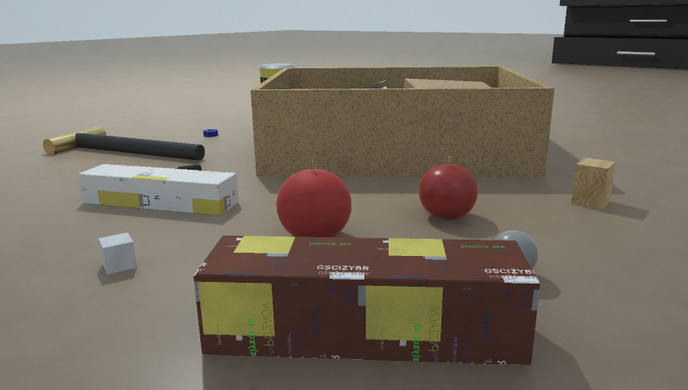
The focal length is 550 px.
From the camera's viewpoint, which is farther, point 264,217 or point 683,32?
point 683,32

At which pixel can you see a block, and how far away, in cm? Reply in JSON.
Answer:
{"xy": [593, 183], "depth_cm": 62.9}

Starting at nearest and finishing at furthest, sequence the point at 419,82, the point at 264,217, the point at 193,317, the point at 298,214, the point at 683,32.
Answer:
the point at 193,317 < the point at 298,214 < the point at 264,217 < the point at 419,82 < the point at 683,32

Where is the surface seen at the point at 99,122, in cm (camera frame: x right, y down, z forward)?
(-52.3, -15.5, 117.8)

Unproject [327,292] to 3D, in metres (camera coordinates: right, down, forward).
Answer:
(-0.011, 0.062, 0.351)

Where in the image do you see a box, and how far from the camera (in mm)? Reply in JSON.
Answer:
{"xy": [160, 188], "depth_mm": 637}

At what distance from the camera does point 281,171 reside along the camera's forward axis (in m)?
0.771

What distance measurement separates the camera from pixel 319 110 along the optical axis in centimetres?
74.2

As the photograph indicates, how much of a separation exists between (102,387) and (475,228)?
0.384 meters

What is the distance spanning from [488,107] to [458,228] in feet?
0.733

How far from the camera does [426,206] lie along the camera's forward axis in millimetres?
596

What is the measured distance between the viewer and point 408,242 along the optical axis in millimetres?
398

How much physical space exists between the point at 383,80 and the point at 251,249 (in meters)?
0.684

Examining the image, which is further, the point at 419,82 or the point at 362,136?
the point at 419,82

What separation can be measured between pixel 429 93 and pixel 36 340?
0.528 meters

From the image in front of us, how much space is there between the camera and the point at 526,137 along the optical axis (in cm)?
74.0

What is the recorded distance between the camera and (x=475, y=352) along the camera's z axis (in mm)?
357

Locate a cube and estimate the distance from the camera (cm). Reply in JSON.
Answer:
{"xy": [118, 253], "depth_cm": 49.0}

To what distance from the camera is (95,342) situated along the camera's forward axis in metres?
0.389

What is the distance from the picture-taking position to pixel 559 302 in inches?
17.05
